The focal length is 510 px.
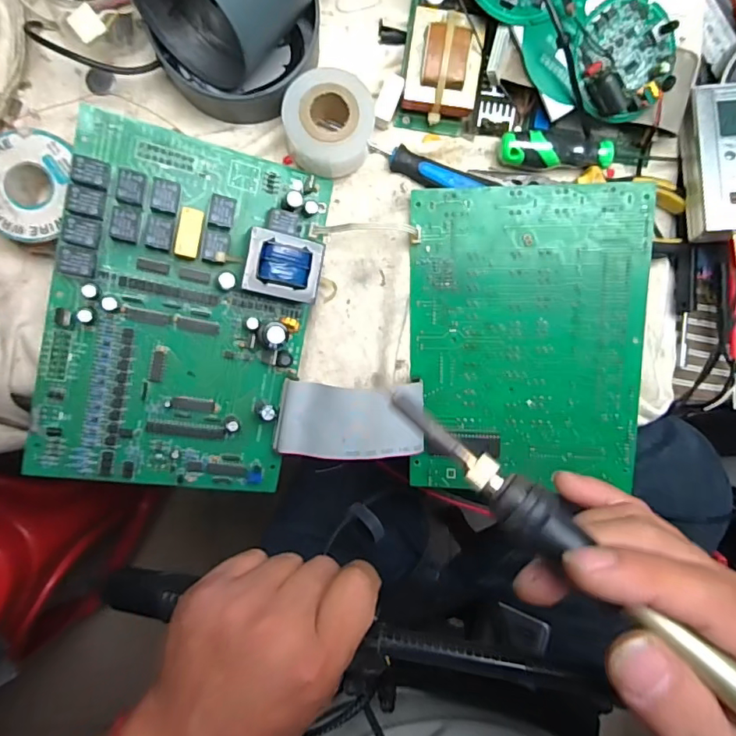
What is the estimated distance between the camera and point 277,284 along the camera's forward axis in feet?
1.06

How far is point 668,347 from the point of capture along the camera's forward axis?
0.39 metres

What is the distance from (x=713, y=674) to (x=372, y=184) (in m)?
0.33

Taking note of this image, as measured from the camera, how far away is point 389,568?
0.50m

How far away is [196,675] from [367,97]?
13.41 inches

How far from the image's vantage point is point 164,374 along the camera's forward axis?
335 mm

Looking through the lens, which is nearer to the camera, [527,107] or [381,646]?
[381,646]

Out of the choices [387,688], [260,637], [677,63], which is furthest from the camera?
[677,63]

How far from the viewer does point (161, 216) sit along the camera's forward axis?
1.024ft

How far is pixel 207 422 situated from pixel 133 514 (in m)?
0.60

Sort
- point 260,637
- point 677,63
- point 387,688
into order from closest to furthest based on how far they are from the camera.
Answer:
point 260,637, point 387,688, point 677,63

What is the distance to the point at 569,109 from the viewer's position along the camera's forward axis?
1.105 feet

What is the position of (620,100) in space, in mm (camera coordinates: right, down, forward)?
(160, -169, 320)

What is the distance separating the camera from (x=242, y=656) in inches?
9.22

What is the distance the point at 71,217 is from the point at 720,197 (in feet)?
1.34

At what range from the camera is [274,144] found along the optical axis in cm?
35.4

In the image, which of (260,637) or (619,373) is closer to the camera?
(260,637)

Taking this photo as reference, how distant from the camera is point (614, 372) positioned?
1.155 ft

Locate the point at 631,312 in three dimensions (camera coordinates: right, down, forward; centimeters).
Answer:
(18.1, -3.8, 34.7)

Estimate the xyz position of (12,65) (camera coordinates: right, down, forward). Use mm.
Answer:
(-230, -196, 328)

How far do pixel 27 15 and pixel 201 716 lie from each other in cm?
41.9

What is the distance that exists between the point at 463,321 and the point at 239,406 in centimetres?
17.0

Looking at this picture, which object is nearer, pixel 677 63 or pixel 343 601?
pixel 343 601
